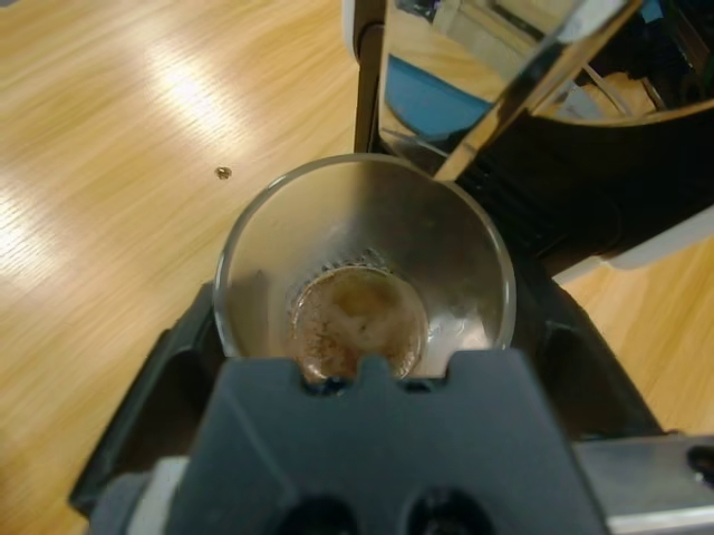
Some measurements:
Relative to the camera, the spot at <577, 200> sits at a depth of 8 centimetres.
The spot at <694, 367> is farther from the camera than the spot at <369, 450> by 16 centimetres.
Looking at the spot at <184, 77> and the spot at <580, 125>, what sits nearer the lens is the spot at <580, 125>.
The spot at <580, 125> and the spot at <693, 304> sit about 24 centimetres from each other.
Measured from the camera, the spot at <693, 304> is 22 centimetres away.
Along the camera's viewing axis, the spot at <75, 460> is 15 centimetres out.
